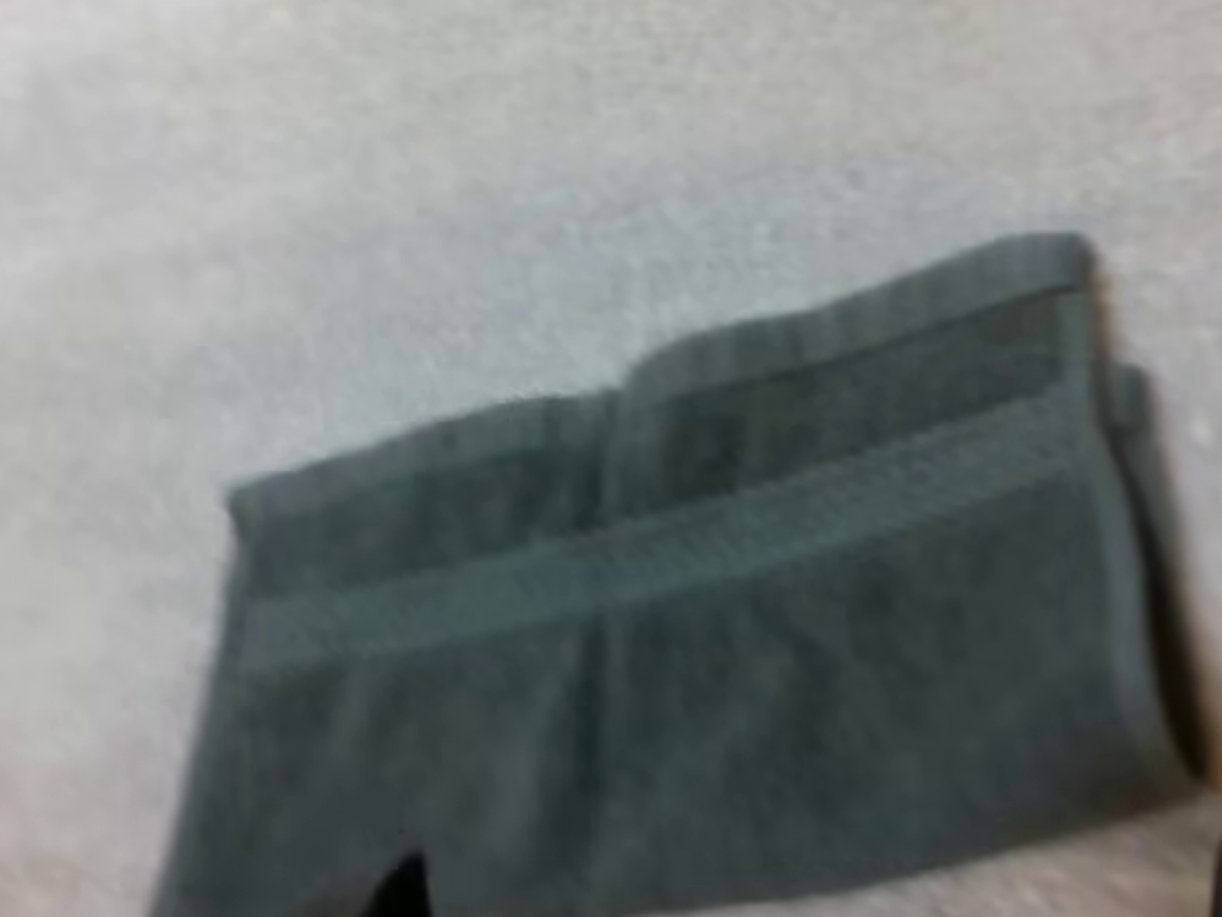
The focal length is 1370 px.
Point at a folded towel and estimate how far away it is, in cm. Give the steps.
Pixel: (682, 660)
Edge pixels: (573, 398), (711, 905)
Apparent size = √((711 - 573)² + (905 - 398)²) = 525 px
Physical size ≈ 15.3 cm
Distance from the camera = focal length · physical size / apparent size = 1370 · 15.3 / 525 = 39.9 cm
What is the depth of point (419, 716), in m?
0.406
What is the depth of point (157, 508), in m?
0.477
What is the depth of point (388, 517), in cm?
43.0
